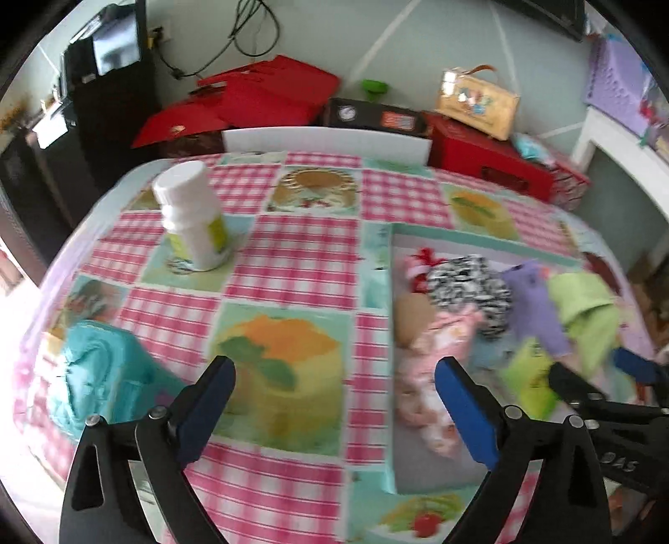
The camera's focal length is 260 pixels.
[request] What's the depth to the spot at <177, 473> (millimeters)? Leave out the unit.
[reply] 43
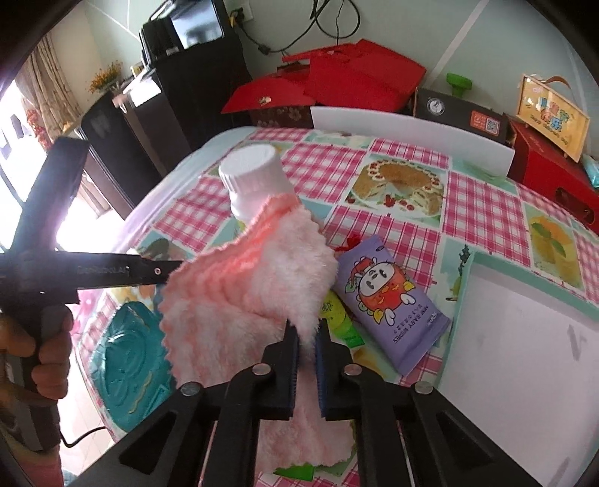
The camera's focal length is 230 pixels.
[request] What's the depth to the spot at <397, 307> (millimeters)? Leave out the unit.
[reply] 162
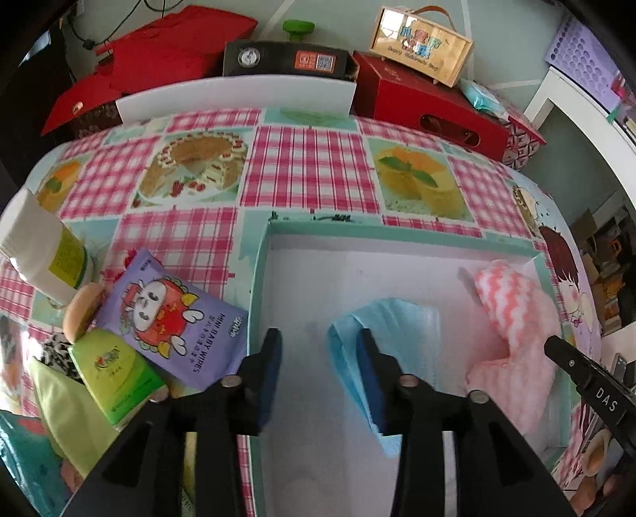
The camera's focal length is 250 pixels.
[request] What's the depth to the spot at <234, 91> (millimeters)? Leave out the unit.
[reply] 271
